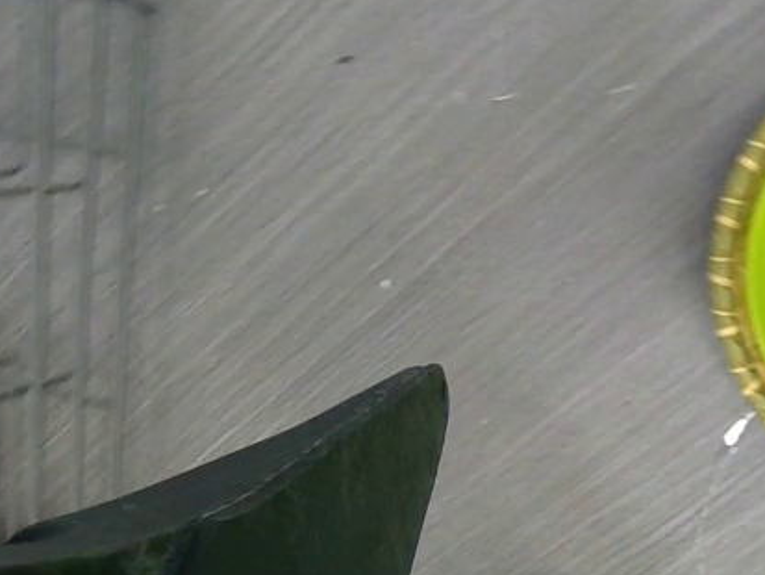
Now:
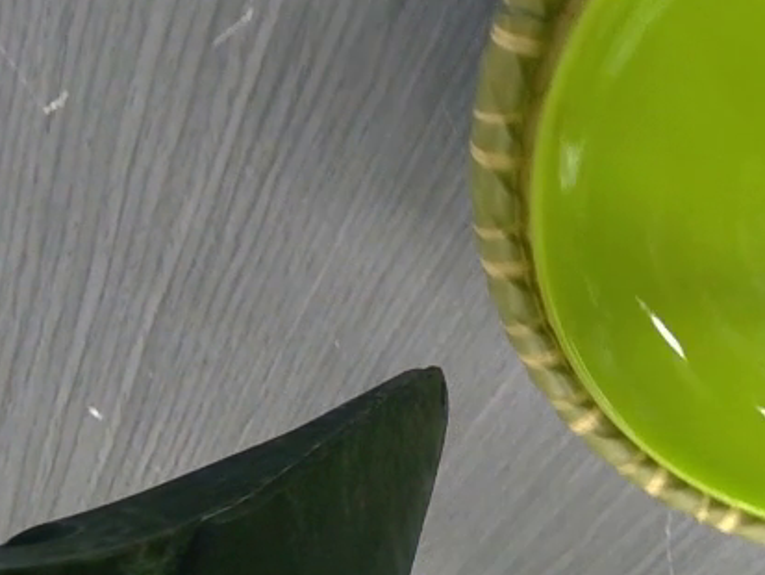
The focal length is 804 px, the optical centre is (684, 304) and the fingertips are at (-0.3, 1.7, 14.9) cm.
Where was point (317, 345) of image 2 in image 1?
[556, 277]
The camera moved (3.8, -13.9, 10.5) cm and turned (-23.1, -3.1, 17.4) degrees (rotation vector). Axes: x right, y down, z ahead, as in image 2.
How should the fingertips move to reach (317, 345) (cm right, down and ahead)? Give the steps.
Match in image 1: (556, 277)
Lens distortion: small
Corrected for the turn = (556, 277) rotated by (23.1, 3.1, -17.4) degrees = (536, -26)
Parallax in y = -26 − 345 = -371 px
Pixels from centre = -26 − 304 = -330 px
Depth = (focal length × move down − pixels from centre × move ahead) ÷ parallax = (804 × (-13.9) − (-330) × 10.5) ÷ (-371) = (-11175.6 − (-3465)) ÷ (-371) = -7710.6 ÷ (-371) = 20.8 cm
Right of the camera = (x − centre x) × depth ÷ focal length = (317 − 684) × 20.8 ÷ 804 = -9.5 cm
Down from the camera = (y − centre y) × depth ÷ focal length = (345 − 304) × 20.8 ÷ 804 = 1.1 cm
From the fingertips = (right, down, depth) − fingertips = (-9.5, 1.1, 20.8) − (-0.3, 1.7, 14.9) = (-9.2, -0.6, 5.9) cm
Would the fingertips close on that exact spot? no
